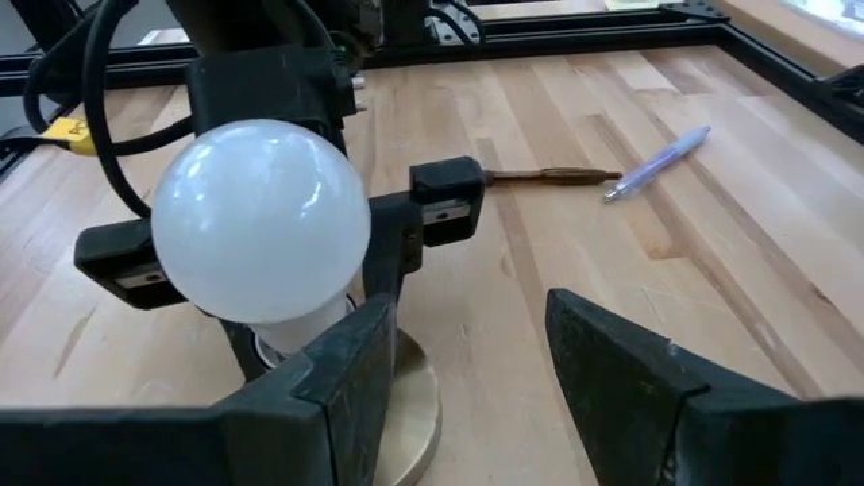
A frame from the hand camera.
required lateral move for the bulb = left
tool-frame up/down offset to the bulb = up by 2.2 cm
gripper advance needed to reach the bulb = 0.9 cm
